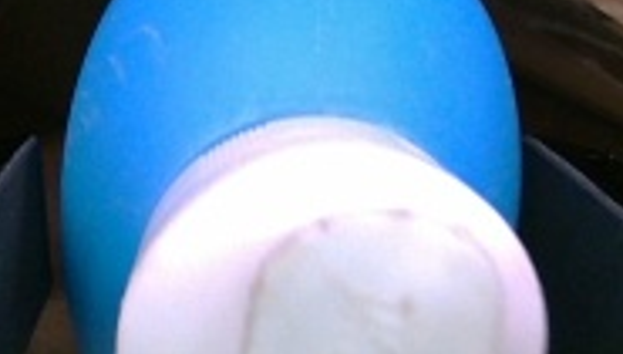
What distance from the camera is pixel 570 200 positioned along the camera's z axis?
93 mm

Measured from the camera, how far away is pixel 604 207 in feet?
0.287

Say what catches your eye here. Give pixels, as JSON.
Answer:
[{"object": "bottle", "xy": [308, 203]}]

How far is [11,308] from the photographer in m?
0.084

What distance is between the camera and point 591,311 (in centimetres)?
9.0
